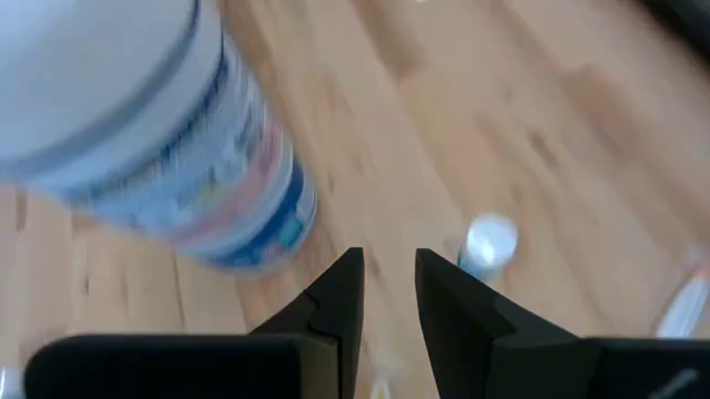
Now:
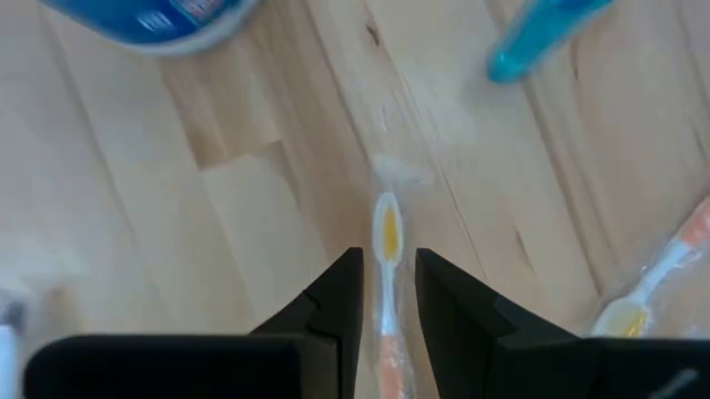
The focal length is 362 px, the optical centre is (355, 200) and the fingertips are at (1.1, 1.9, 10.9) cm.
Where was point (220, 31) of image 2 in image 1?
[277, 263]
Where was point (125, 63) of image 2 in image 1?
[216, 284]
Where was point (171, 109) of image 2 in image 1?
[237, 304]
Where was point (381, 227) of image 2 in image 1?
out of view
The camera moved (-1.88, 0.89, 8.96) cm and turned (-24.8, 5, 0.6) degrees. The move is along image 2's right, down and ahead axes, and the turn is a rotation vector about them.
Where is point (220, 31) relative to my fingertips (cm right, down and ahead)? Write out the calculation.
Match in image 1: (277, 263)
Lens distortion: small
With the camera's turn undone = (277, 263) rotated by (24.8, -5, -0.6) degrees = (241, 104)
Disparity in y = 104 - 31 = 73 px
Pixels from centre = 104 - 200 = -96 px
Depth = (focal length × move down - pixels from centre × move ahead) / disparity = (362 × 0.89 - (-96) × 8.96) / 73 = (322.18 - (-860.16)) / 73 = 1182.34 / 73 = 16.2 cm
Right of the camera = (x - centre x) × depth / focal length = (220 - 355) × 16.2 / 362 = -6.0 cm
Down from the camera = (y - centre y) × depth / focal length = (31 - 200) × 16.2 / 362 = -7.6 cm
Offset = (right, down, depth) - fingertips = (-6.0, -7.6, 16.2) - (1.1, 1.9, 10.9) = (-7.1, -9.5, 5.3) cm
Between the fingers? no
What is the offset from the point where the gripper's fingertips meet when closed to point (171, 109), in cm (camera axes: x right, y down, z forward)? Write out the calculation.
Match in image 1: (237, 304)
Lens distortion: small, but the point shifts too little to triangulate reliably
Depth ≈ 17.3 cm
Right of the camera = (x - centre x) × depth / focal length = (171 - 355) × 17.3 / 362 = -8.8 cm
Down from the camera = (y - centre y) × depth / focal length = (109 - 200) × 17.3 / 362 = -4.3 cm
Offset = (right, down, depth) - fingertips = (-8.8, -4.3, 17.3) - (1.1, 1.9, 10.9) = (-9.9, -6.2, 6.4) cm
Between the fingers? no
